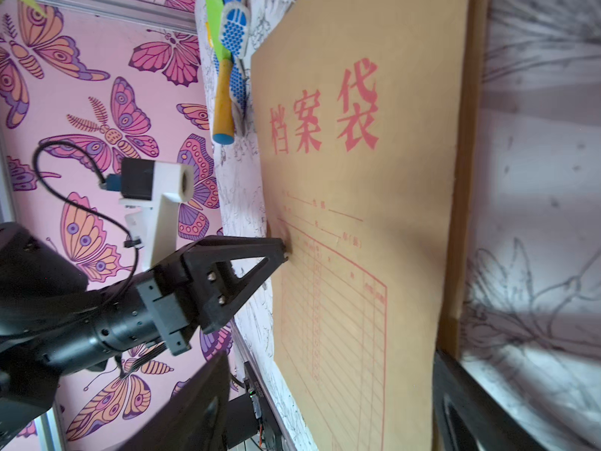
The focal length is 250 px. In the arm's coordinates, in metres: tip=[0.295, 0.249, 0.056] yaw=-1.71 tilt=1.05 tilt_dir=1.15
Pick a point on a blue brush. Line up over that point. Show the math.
Blue brush: pixel (233, 27)
Spot straight below the gripper: (416, 325)
Gap right in the image ≈ -0.239 m
Gap up in the image ≈ 0.196 m
Image right, in the arm's axes = (cos(yaw), sin(yaw)) = (cos(-1.71), sin(-1.71)) = (-0.139, -0.990)
Image up, in the arm's axes = (-sin(yaw), cos(yaw)) = (0.990, -0.139)
Move = gap right × image right + gap up × image up = -0.239 × (-0.139, -0.990) + 0.196 × (0.990, -0.139) = (0.227, 0.209) m
Target = tip + move = (0.295, 0.249) + (0.227, 0.209) = (0.522, 0.458) m
Distance to move = √(0.227² + 0.209²) = 0.309 m
Already lined up (within 0.02 m)? 0.309 ≥ 0.02, so no
